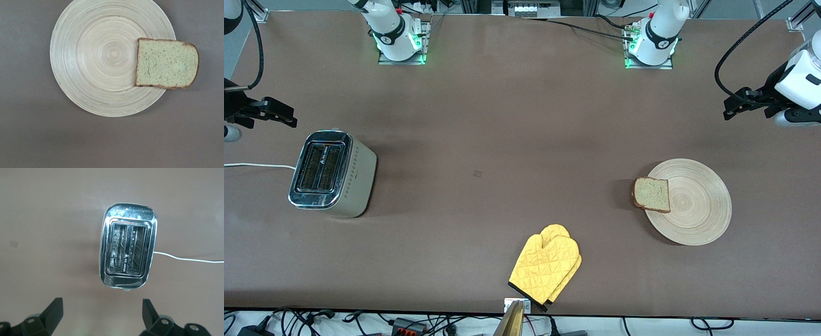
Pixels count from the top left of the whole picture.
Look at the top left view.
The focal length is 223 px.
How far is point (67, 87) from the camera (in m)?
0.547
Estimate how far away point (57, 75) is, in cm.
53.9
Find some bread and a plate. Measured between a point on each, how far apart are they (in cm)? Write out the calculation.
Bread: pixel (166, 63), depth ≈ 50.5 cm
Plate: pixel (97, 54), depth ≈ 55.0 cm
Gap across the image ≈ 16.6 cm
Depth gap = 55.0 − 50.5 = 4.5 cm
Distance = √(gap across the image² + depth gap²) = √(16.6² + 4.5²) = 17.2 cm
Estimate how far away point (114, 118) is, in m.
0.579
